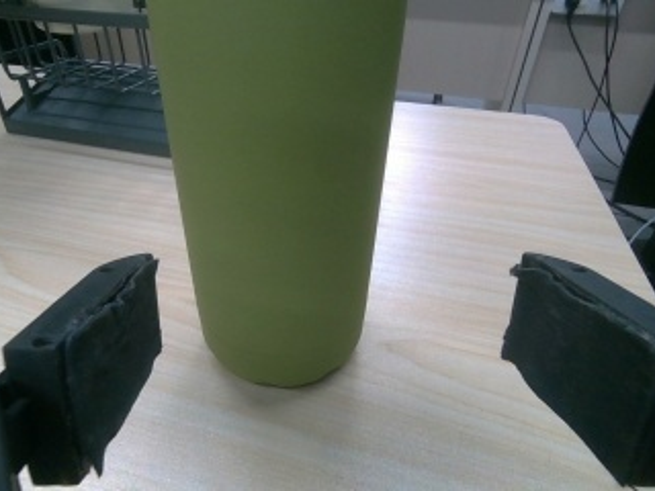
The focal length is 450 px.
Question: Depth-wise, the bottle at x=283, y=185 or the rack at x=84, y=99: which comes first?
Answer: the bottle

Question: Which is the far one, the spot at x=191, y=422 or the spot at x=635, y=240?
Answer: the spot at x=635, y=240

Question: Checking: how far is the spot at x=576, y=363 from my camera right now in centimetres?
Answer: 8.4 centimetres

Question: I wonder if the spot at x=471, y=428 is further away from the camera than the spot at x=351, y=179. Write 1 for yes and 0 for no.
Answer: 1

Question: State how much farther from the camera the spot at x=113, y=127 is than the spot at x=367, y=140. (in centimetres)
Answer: 22.7 centimetres

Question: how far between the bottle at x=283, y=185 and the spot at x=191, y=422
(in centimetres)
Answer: 10.1 centimetres

